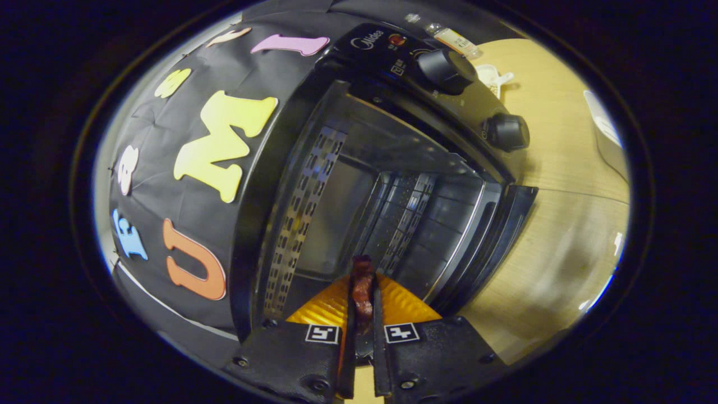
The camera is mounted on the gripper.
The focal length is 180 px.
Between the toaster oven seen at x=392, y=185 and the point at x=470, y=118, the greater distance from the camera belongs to the toaster oven seen at x=392, y=185.
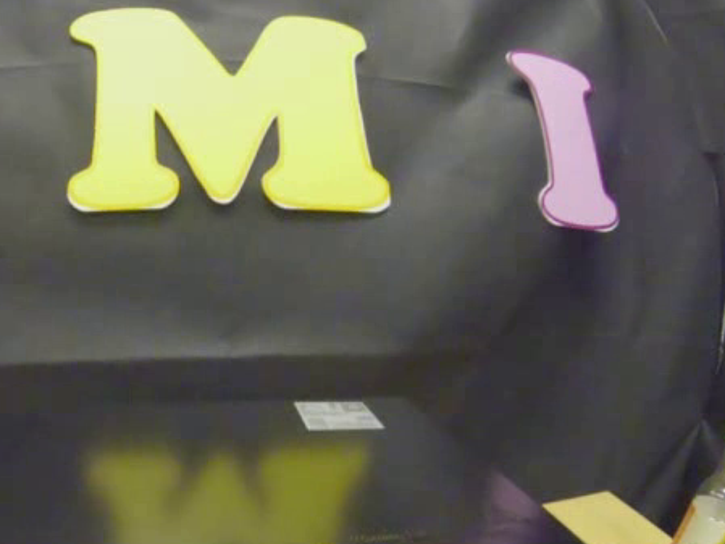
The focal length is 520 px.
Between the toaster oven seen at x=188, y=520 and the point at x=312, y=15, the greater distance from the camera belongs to the point at x=312, y=15.
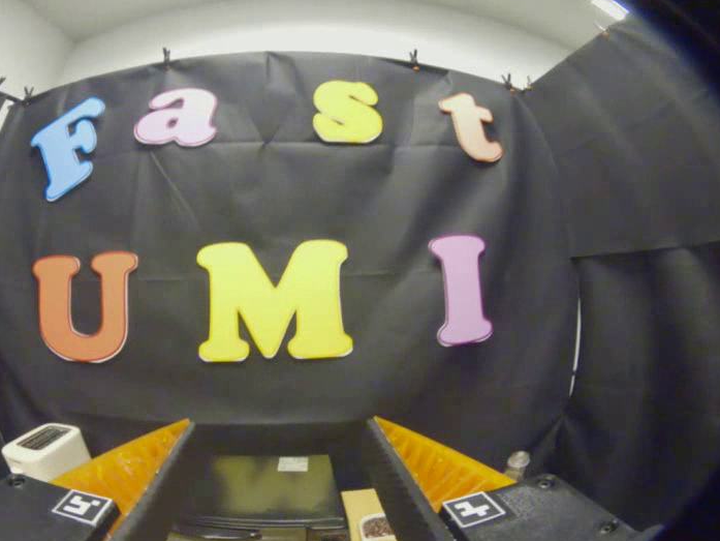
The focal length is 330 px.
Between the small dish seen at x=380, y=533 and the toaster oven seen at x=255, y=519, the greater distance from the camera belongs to the small dish.
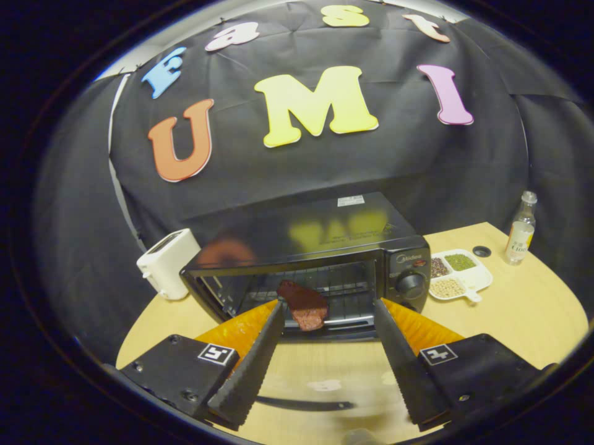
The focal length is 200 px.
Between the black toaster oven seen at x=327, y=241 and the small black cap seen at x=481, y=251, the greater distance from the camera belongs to the small black cap.
